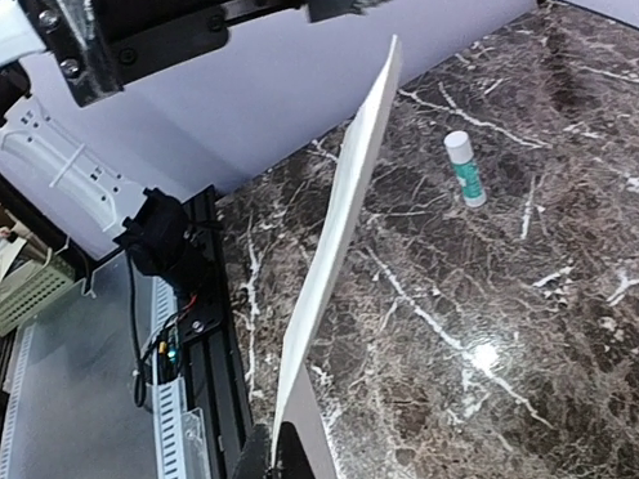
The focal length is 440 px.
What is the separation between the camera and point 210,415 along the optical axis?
0.437 meters

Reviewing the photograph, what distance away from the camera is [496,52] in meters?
0.613

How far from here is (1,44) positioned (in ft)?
0.879

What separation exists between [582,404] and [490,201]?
0.780 feet

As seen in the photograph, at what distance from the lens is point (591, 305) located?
331 millimetres

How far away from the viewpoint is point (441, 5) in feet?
2.133

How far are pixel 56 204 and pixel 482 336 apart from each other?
2.269 feet

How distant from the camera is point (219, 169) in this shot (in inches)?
28.21

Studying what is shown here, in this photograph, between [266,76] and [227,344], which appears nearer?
[227,344]

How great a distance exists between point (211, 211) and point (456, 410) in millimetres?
494

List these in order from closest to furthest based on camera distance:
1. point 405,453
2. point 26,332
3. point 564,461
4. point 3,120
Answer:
point 564,461 < point 405,453 < point 3,120 < point 26,332

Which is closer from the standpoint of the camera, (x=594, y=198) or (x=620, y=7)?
(x=594, y=198)

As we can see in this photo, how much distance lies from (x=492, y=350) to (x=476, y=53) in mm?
493

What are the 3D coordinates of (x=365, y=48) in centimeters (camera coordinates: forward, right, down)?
(66.1, 7.8, -30.4)

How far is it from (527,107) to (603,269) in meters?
0.256

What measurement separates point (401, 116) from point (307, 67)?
167 millimetres

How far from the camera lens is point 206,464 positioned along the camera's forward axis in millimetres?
398

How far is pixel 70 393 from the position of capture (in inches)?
22.13

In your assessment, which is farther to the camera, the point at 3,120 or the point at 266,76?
the point at 266,76

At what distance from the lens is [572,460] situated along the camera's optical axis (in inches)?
10.44

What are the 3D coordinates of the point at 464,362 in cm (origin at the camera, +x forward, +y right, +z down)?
(36.0, 12.6, 10.6)

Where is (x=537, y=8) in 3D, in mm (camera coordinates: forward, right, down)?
(638, 393, -393)

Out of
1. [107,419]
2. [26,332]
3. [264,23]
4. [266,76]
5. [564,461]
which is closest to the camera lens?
[564,461]
